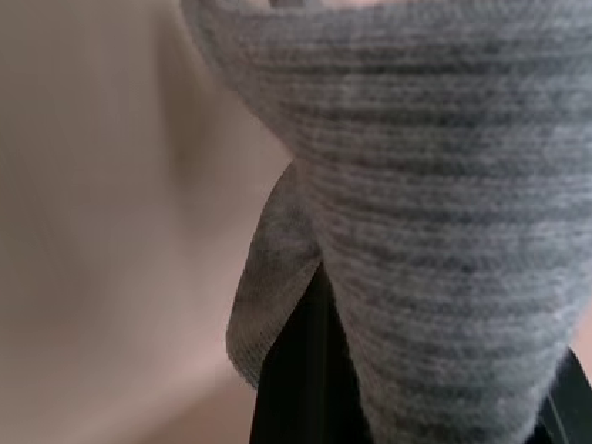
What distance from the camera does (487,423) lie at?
0.056 m

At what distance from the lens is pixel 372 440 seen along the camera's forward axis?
6.0cm

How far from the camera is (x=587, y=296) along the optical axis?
0.178 feet

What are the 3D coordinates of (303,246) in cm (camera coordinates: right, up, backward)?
(0.2, -0.4, -10.3)

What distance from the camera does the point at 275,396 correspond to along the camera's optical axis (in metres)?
0.063

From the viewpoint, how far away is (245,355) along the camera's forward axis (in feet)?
0.321

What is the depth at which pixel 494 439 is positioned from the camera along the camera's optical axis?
0.057 meters

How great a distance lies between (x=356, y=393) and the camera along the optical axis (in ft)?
0.202

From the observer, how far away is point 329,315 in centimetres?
7.0

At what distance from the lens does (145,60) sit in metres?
0.144
